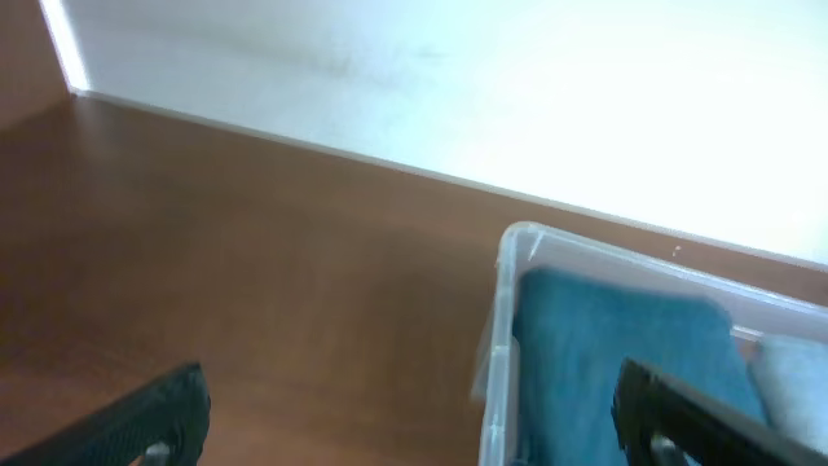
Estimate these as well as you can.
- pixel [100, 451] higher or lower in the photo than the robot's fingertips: lower
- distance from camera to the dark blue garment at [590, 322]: 28.1 cm
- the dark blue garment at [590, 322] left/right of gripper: right
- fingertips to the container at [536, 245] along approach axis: 22.9 cm
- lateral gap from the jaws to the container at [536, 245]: 9.7 cm to the right
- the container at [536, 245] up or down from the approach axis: down
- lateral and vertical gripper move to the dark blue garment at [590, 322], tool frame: 11.8 cm to the right, 10.5 cm down
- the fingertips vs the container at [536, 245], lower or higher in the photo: lower
